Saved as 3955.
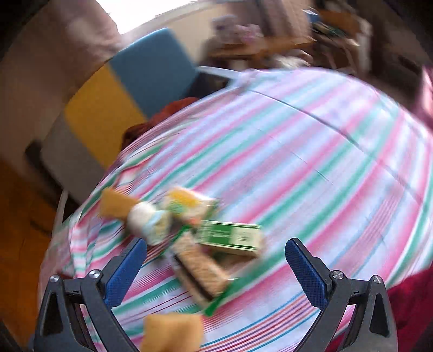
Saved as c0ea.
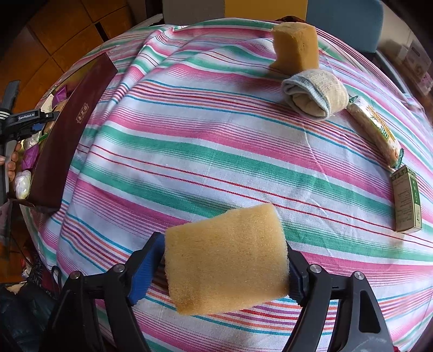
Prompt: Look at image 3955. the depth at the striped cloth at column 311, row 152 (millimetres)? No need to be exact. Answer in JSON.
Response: {"result_mm": 215}

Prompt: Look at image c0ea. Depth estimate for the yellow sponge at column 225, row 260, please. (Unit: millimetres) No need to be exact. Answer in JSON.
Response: {"result_mm": 87}

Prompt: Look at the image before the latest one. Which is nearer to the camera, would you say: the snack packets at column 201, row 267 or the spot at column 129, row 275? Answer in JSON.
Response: {"result": "spot at column 129, row 275"}

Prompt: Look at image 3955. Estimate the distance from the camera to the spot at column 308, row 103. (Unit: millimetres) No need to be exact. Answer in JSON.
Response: {"result_mm": 268}

